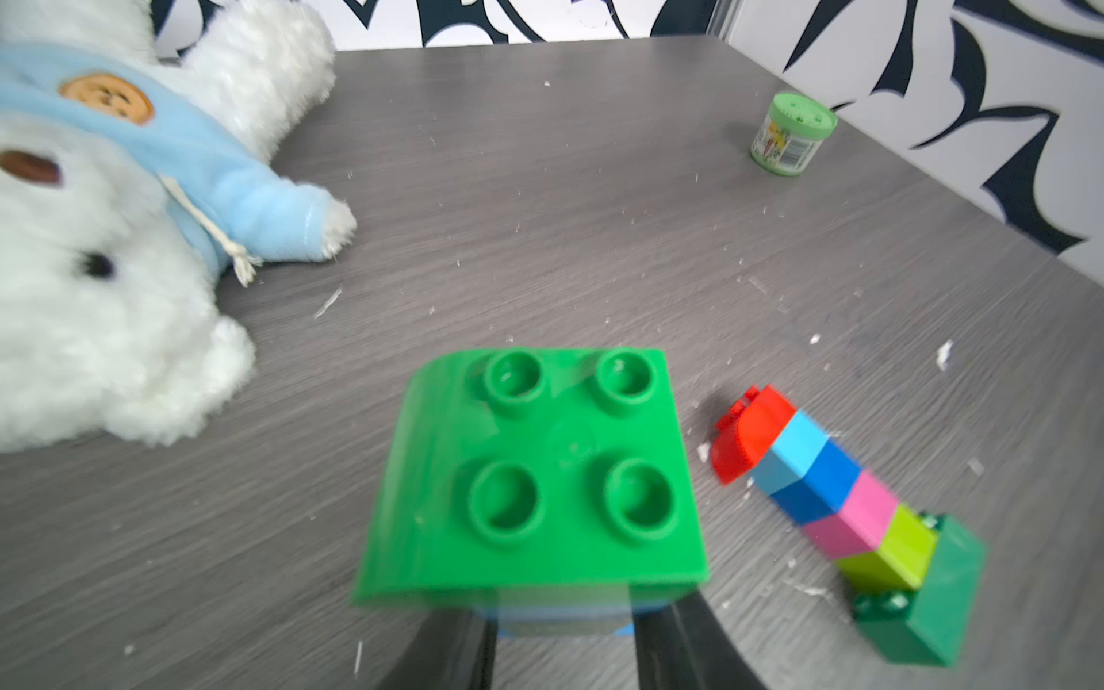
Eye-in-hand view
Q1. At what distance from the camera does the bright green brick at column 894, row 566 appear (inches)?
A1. ~6.7 in.

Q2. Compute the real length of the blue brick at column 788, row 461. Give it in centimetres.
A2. ~4.3 cm.

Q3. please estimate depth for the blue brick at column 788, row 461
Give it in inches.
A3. ~7.5 in.

